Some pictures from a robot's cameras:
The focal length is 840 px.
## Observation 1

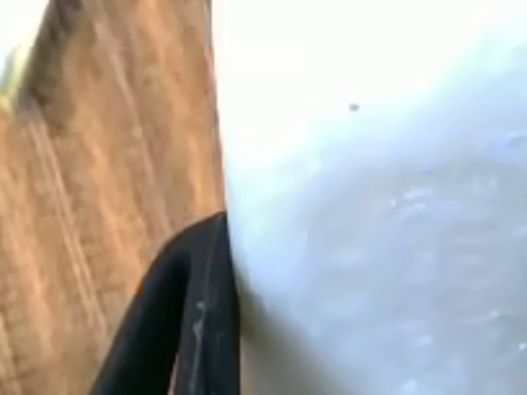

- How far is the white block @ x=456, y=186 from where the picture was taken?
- approx. 9.8 centimetres
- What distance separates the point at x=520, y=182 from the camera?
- approx. 9.7 centimetres
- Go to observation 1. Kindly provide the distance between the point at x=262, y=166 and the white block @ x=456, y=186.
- approx. 2.4 centimetres
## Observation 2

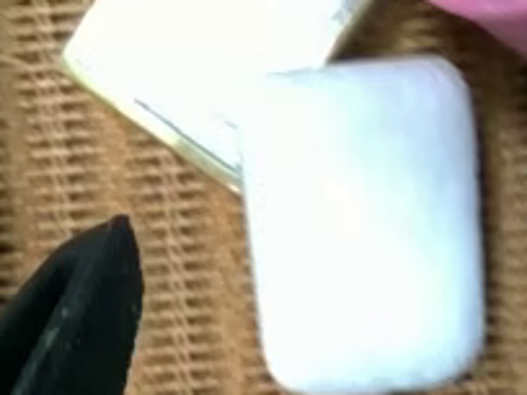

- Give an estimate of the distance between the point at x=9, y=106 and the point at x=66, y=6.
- approx. 3.3 centimetres
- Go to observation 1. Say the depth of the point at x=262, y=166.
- approx. 10.6 centimetres
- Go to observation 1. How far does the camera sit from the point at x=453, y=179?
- approx. 9.8 centimetres
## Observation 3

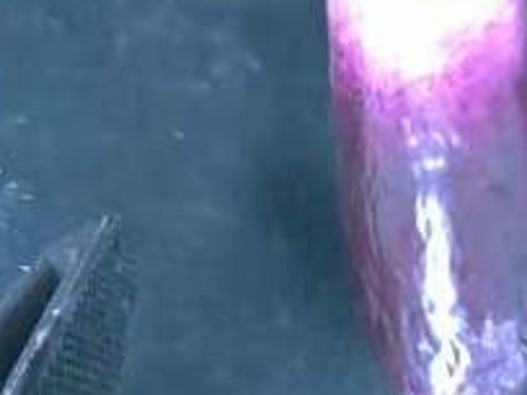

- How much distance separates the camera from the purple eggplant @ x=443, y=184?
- approx. 15.4 centimetres
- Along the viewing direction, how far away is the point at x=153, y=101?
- approx. 18.6 centimetres
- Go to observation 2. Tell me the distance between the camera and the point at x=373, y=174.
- approx. 21.0 centimetres
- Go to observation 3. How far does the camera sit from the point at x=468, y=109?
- approx. 14.7 centimetres
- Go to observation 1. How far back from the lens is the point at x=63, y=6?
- approx. 24.7 centimetres
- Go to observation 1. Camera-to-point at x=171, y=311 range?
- approx. 10.8 centimetres
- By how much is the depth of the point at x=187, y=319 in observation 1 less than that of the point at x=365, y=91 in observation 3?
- 4.7 centimetres
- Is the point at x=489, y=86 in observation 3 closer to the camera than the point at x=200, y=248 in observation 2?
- yes
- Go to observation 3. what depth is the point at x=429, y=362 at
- approx. 17.3 centimetres
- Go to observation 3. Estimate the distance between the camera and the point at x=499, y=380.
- approx. 17.7 centimetres
